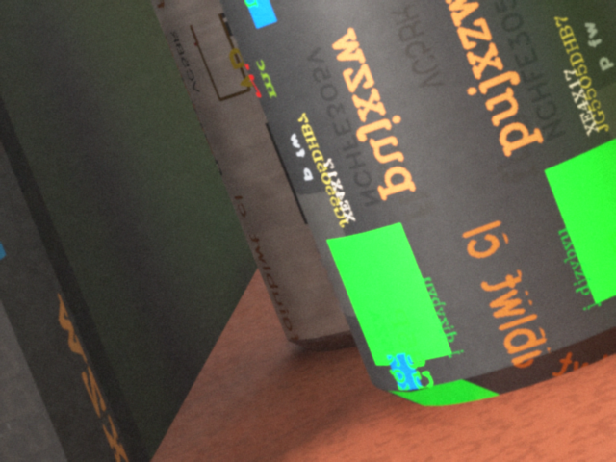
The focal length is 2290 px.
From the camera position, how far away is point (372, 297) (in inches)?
17.00

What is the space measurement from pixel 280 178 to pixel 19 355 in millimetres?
135

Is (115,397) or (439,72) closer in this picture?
(439,72)

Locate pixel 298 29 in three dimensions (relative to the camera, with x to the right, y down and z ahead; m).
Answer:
(-0.002, -0.037, 0.419)

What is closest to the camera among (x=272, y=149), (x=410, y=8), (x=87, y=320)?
(x=410, y=8)

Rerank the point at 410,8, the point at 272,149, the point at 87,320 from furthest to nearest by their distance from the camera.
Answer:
the point at 272,149
the point at 87,320
the point at 410,8

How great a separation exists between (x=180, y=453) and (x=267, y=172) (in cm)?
7.5

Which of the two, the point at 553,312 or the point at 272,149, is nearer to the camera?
the point at 553,312

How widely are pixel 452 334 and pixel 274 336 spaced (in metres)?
0.183

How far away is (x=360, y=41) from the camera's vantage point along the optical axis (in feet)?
1.356

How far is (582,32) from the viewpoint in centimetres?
41.7

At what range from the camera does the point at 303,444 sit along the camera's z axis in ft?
1.487

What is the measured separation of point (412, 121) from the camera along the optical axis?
414mm

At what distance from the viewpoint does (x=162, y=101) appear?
2.275 feet

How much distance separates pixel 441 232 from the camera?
1.368 feet

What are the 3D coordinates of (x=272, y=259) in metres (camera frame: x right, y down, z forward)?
(-0.008, 0.007, 0.543)

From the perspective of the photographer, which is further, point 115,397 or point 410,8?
point 115,397

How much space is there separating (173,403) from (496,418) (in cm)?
14.9

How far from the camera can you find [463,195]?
414 mm

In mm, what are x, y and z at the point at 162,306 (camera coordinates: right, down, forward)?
(-37, 19, 575)

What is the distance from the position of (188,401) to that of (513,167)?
16.5 cm

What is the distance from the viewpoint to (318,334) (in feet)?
1.771

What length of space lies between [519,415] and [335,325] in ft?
0.437
